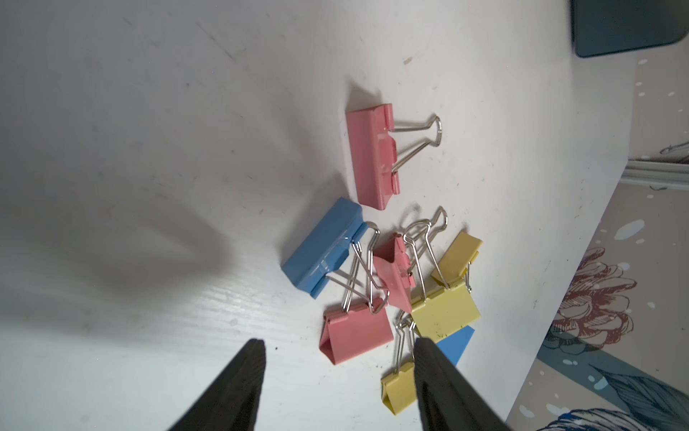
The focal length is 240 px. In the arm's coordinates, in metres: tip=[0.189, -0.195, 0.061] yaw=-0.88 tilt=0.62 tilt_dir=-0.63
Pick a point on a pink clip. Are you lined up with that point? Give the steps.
Pink clip: at (356, 336)
Going straight down, the gripper lands at: (287, 280)
Gap right in the image ≈ 0.038 m
Gap up in the image ≈ -0.046 m
Image right, in the arm's axes = (cos(yaw), sin(yaw)) = (cos(-0.88), sin(-0.88)) = (0.637, -0.771)
Image up, in the arm's axes = (-sin(yaw), cos(yaw)) = (0.771, 0.637)
Move = gap right * image right + gap up * image up = 0.038 * (0.637, -0.771) + (-0.046) * (0.771, 0.637) = (-0.011, -0.059) m
New position = tip + move = (0.189, -0.195) + (-0.011, -0.059) = (0.178, -0.254) m
Length of the move = sqrt((-0.011)^2 + (-0.059)^2) = 0.060 m
Lined up (within 0.02 m)? 0.060 >= 0.02, so no
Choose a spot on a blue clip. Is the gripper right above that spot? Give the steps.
Blue clip: at (324, 248)
Going straight down, the gripper lands at: (287, 280)
Gap right in the image ≈ 0.016 m
Gap up in the image ≈ 0.021 m
Image right, in the arm's axes = (cos(yaw), sin(yaw)) = (cos(-0.88), sin(-0.88)) = (0.637, -0.771)
Image up, in the arm's axes = (-sin(yaw), cos(yaw)) = (0.771, 0.637)
Move = gap right * image right + gap up * image up = 0.016 * (0.637, -0.771) + 0.021 * (0.771, 0.637) = (0.026, 0.001) m
New position = tip + move = (0.189, -0.195) + (0.026, 0.001) = (0.215, -0.194) m
Length of the move = sqrt(0.026^2 + 0.001^2) = 0.026 m
Lined up (within 0.02 m)? 0.026 >= 0.02, so no
